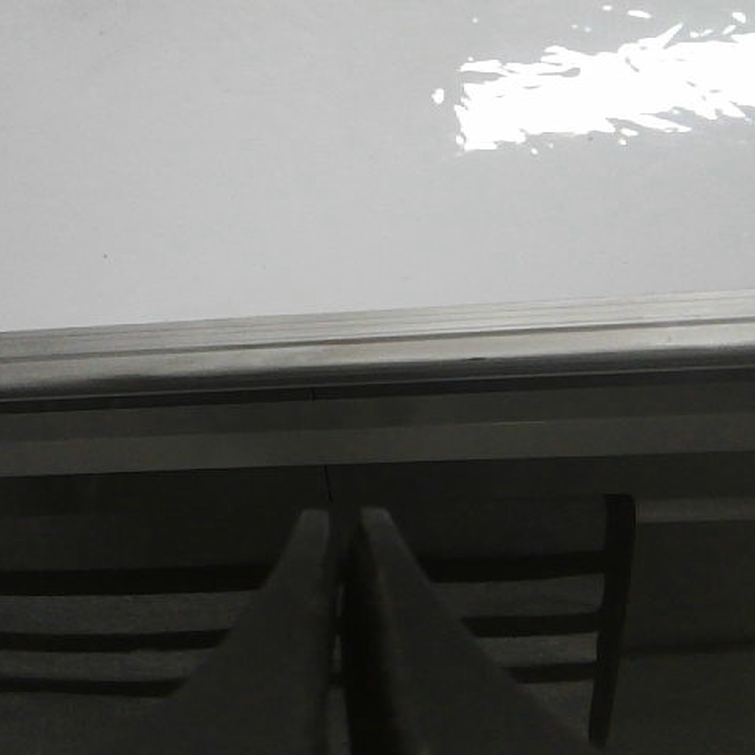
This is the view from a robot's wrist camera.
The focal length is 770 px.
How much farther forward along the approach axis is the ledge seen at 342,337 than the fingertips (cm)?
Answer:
Approx. 13.1 cm.
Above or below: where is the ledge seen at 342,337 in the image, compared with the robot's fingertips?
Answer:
Above.
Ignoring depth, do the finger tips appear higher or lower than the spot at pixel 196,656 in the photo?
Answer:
Higher.
